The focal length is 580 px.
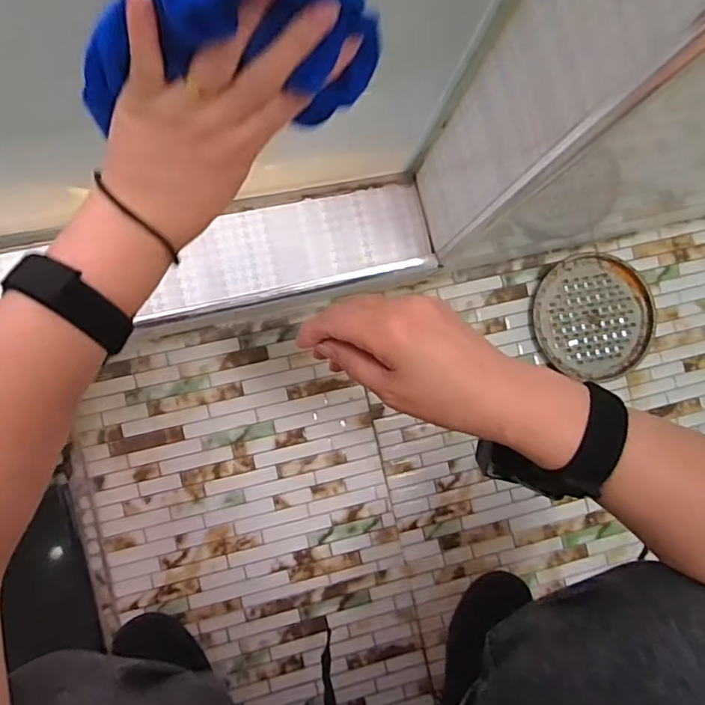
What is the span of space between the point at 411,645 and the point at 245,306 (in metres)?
0.407

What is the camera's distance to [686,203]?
0.690m

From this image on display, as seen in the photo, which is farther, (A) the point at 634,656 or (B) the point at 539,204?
(B) the point at 539,204

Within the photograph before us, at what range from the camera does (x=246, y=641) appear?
0.613m

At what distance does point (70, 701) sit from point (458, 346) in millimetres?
248

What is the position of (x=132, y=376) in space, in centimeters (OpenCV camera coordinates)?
(-23.0, 2.5, 60.8)

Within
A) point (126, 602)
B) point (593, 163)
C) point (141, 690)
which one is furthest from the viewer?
point (593, 163)

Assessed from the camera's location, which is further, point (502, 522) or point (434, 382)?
point (502, 522)

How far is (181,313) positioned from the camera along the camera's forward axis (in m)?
0.544

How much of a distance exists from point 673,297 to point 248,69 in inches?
23.24

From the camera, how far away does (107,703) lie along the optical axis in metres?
0.263

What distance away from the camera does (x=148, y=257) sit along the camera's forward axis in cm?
32.6

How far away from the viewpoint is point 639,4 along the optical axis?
0.784 ft

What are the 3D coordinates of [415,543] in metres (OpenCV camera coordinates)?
(0.069, 0.210, 0.637)

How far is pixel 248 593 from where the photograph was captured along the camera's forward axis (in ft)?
2.009

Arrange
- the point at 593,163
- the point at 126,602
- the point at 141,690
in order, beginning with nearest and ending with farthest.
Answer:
the point at 141,690 → the point at 126,602 → the point at 593,163

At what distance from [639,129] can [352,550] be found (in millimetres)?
582

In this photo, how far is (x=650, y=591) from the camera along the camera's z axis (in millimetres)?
311

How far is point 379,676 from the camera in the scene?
0.628 metres

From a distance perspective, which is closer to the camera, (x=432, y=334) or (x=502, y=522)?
(x=432, y=334)

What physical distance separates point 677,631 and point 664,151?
58.7 cm

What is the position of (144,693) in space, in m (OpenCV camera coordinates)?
(-0.101, 0.165, 0.282)

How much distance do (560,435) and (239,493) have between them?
1.306ft
